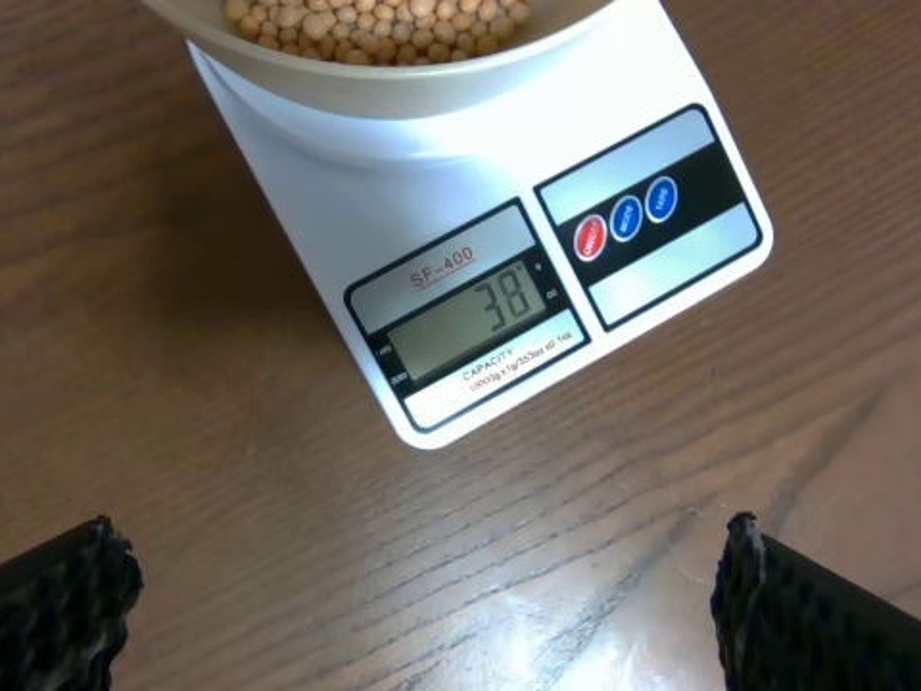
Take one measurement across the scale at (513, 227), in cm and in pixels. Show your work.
True size ≈ 15.2 cm
Edge pixels: (300, 256), (683, 47)
Apparent size = √((683 − 300)² + (256 − 47)²) = 436 px
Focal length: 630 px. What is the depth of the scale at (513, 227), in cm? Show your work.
Distance from the camera = focal length × true size / apparent size = 630 × 15.2 / 436 = 22.0 cm
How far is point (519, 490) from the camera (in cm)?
22.1
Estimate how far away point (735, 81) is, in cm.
23.4
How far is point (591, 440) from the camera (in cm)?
22.3
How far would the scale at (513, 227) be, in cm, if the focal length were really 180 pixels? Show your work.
Distance from the camera = focal length × true size / apparent size = 180 × 15.2 / 436 = 6.3 cm
